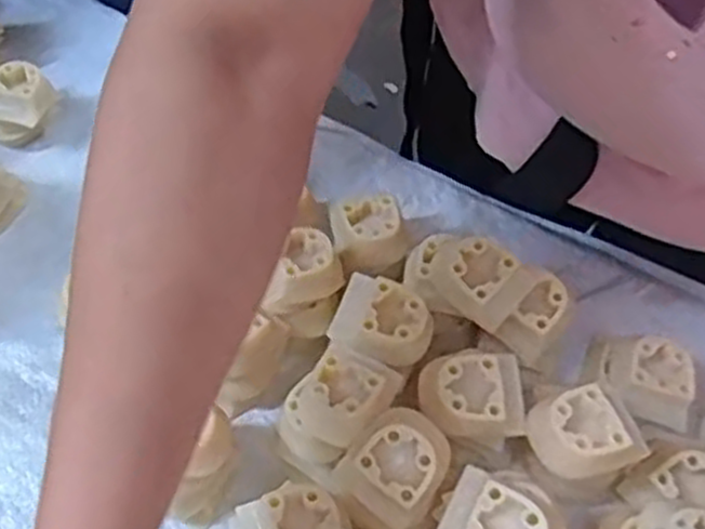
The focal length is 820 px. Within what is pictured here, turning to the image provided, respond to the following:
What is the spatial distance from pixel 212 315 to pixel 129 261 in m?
0.035

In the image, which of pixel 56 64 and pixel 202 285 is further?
pixel 56 64

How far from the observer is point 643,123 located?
0.373m

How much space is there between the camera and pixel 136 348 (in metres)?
0.255

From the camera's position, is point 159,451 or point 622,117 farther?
point 622,117

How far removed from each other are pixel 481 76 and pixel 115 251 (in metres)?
0.306

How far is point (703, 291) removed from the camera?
1.663 ft

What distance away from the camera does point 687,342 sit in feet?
1.595

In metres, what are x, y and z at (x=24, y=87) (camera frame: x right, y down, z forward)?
(-0.199, -0.108, 0.473)

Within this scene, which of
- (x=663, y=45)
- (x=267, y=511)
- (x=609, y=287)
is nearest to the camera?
(x=663, y=45)

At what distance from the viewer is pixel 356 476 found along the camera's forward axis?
15.04 inches

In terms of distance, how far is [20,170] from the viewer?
0.490m

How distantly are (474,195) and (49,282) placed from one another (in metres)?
0.263

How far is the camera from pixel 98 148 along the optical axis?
26.5cm

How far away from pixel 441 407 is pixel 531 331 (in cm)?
6.6

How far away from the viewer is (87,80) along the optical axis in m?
0.536

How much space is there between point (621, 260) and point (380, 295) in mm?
177

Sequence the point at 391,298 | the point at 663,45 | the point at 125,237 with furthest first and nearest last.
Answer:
the point at 391,298
the point at 663,45
the point at 125,237

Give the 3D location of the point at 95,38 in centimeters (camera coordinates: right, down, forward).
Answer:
(-18.0, -15.9, 55.3)

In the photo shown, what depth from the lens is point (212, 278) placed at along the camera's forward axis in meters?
0.268

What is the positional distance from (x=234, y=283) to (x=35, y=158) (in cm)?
28.5

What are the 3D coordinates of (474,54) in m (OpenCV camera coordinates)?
(0.069, -0.123, 0.494)

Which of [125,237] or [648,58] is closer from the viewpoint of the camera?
[125,237]
